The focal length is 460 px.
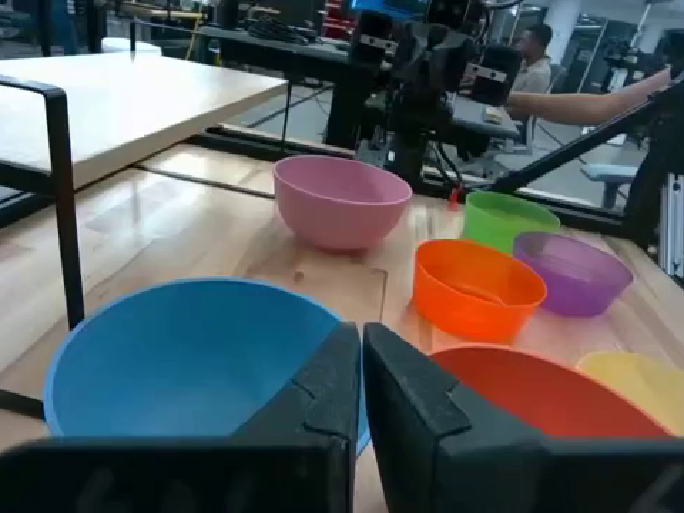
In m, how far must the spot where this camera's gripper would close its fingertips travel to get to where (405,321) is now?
0.302

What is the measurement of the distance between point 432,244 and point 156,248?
0.268m

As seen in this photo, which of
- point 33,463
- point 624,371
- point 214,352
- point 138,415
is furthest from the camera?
point 624,371

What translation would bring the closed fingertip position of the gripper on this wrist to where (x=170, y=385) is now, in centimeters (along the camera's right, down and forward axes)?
(-10.4, 5.4, 15.1)

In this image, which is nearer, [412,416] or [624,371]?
[412,416]

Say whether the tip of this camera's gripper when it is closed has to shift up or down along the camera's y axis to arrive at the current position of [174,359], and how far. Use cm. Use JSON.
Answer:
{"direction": "down", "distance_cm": 4.0}

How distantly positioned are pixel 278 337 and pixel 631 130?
623 mm

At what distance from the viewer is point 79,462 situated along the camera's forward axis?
3.4 cm

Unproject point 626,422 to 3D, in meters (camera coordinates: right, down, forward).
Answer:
(0.148, 0.087, 0.245)

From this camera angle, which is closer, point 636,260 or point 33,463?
point 33,463

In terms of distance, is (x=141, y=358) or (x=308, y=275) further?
(x=308, y=275)

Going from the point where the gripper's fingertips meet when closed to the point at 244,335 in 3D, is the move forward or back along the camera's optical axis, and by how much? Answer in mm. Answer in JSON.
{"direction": "forward", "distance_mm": 172}

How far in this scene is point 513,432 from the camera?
0.060 m

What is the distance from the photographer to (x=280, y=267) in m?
0.448

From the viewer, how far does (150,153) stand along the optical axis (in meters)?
0.263

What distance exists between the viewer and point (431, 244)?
457 mm

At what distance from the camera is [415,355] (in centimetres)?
8.6

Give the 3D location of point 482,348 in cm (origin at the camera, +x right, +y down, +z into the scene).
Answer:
(8.0, 5.3, 26.7)

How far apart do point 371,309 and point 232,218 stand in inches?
8.25

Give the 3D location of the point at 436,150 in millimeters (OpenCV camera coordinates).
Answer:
(152, -172, 758)

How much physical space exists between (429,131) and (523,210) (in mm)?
178

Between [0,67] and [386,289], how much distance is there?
14.63 inches

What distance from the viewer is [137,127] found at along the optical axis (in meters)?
0.271

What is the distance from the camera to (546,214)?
2.049ft

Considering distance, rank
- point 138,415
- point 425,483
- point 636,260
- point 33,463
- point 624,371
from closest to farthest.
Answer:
point 33,463
point 425,483
point 138,415
point 624,371
point 636,260

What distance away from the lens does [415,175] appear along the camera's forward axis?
0.724 meters

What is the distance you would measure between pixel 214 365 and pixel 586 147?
0.622 m
